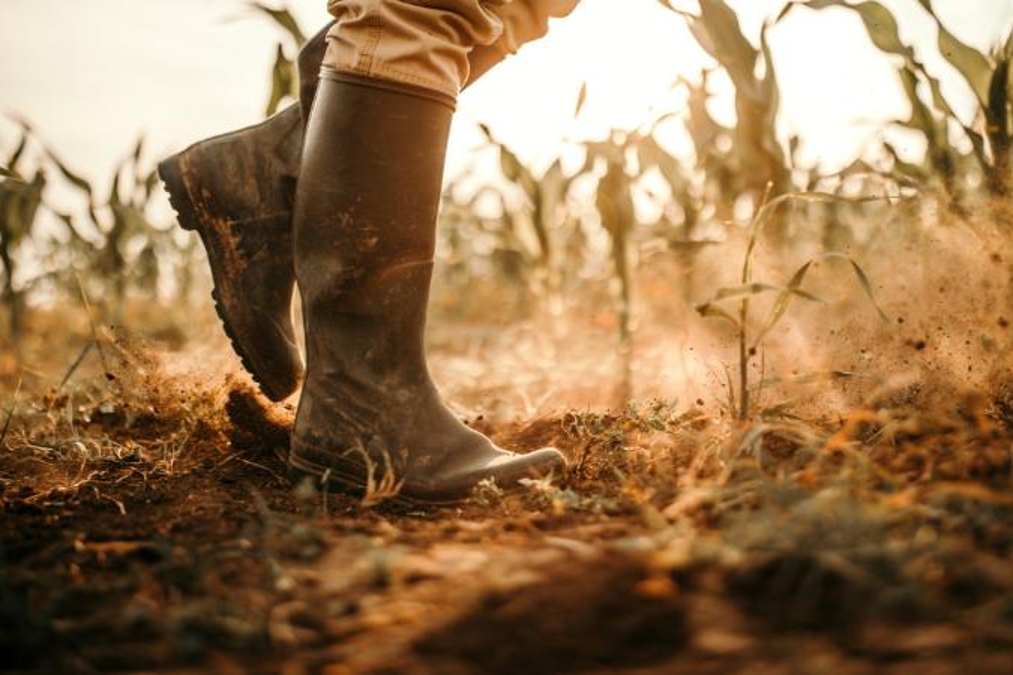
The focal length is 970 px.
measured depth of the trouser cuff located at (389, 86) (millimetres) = 870
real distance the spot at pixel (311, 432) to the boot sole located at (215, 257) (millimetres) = 221
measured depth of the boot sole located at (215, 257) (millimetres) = 990
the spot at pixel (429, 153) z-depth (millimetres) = 908
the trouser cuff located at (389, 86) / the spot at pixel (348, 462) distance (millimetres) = 349
